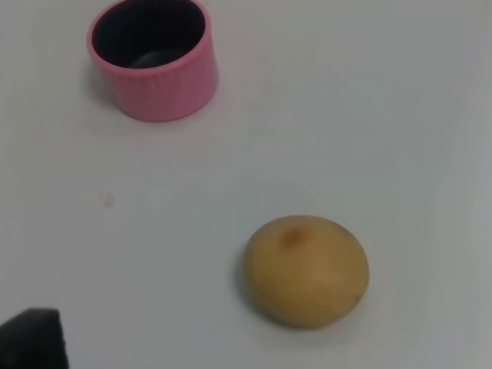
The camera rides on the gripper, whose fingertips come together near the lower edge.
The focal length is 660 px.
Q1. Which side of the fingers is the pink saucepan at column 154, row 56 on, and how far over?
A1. Close to 13 centimeters to the left.

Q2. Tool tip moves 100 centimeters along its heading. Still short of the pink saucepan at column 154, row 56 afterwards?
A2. no

